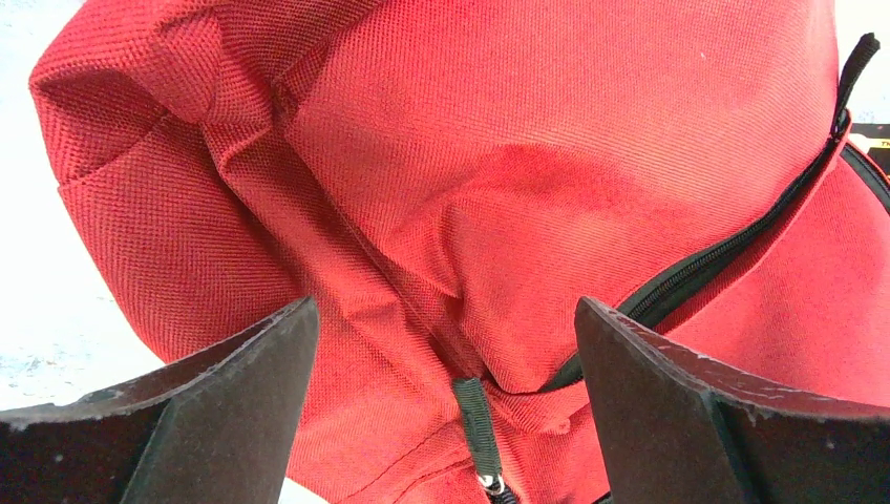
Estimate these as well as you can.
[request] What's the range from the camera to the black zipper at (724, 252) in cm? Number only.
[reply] 20
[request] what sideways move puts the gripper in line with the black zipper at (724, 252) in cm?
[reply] right 12
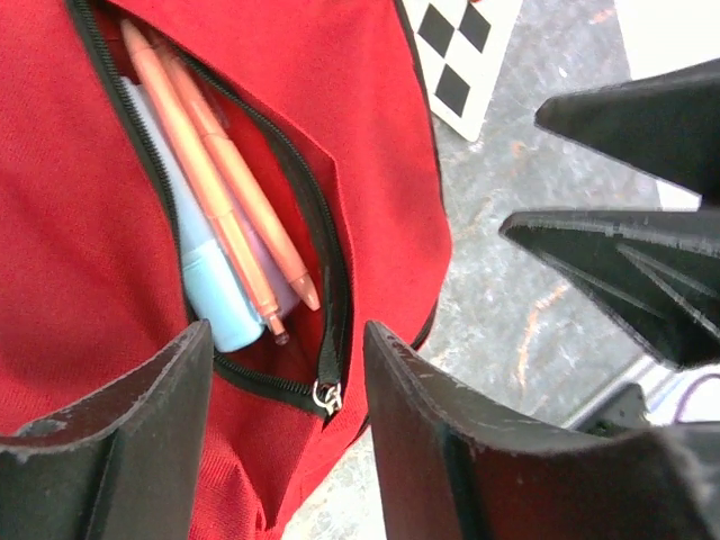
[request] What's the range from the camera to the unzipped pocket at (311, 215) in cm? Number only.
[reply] 20
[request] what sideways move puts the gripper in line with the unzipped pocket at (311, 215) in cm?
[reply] right 1
